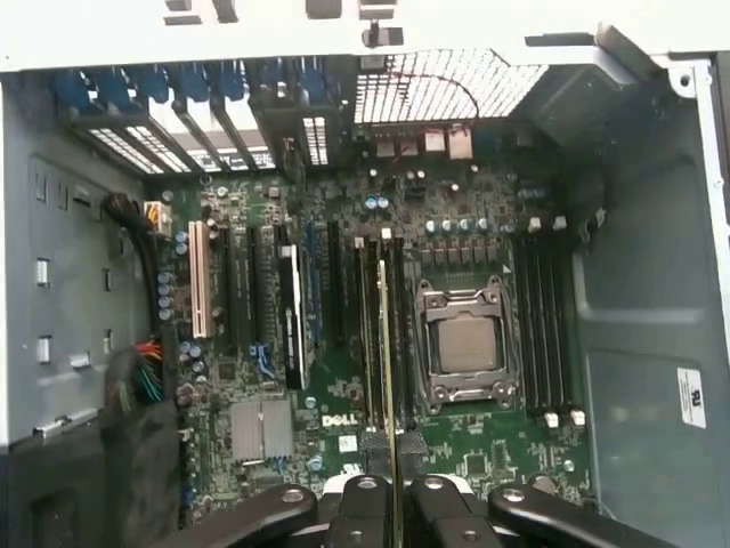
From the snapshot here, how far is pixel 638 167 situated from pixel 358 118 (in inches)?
7.17

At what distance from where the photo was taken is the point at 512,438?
0.35 metres

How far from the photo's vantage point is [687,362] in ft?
0.81

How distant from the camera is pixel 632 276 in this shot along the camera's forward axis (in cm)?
29.2

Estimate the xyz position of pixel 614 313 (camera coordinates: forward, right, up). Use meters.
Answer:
(0.312, 0.175, -0.023)

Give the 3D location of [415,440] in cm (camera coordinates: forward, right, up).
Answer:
(15.4, 1.8, -5.4)

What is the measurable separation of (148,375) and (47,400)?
0.277 feet

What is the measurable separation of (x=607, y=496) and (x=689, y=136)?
25.6 cm

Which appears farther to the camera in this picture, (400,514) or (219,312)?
(219,312)

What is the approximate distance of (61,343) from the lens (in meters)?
0.23

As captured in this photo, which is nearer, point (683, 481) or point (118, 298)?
point (683, 481)

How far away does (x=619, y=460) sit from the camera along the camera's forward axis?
0.31 metres

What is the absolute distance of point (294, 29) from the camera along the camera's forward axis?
0.671ft

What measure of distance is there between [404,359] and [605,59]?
0.23 m

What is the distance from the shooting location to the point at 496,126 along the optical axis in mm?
336

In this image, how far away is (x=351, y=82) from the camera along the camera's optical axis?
10.26 inches

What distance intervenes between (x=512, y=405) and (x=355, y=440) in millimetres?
124

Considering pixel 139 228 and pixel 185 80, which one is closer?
pixel 185 80

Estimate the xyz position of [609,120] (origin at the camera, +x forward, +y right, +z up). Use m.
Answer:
(0.272, 0.150, 0.097)

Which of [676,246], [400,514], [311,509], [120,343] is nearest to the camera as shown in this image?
[311,509]

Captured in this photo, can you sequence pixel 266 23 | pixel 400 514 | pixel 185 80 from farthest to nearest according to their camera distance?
pixel 185 80 → pixel 266 23 → pixel 400 514

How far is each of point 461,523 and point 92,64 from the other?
229mm

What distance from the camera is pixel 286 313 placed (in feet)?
0.91
